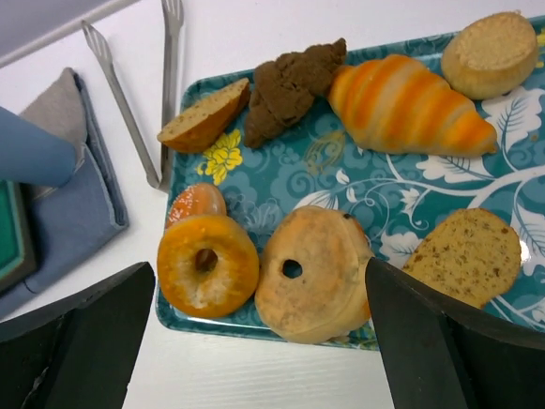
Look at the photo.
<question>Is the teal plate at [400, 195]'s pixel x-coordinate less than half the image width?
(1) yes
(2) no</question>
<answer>2</answer>
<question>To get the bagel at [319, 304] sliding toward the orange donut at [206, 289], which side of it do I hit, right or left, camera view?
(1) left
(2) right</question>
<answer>2</answer>
